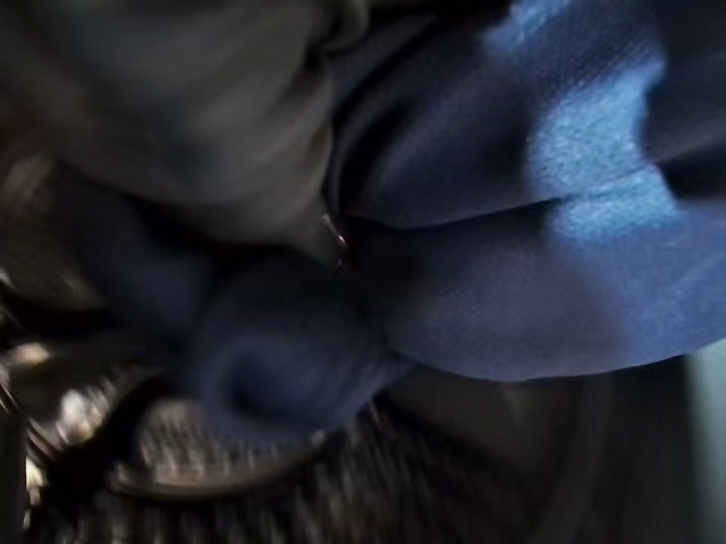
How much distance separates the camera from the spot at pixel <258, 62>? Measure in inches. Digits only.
2.2

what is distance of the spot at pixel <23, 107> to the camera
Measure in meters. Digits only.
0.061

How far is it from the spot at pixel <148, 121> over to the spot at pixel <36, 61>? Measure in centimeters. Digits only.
1.6

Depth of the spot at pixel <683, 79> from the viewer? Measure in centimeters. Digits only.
6.0

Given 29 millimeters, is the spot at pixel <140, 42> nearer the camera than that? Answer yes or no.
no

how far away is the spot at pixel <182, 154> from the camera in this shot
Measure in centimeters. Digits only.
6.7

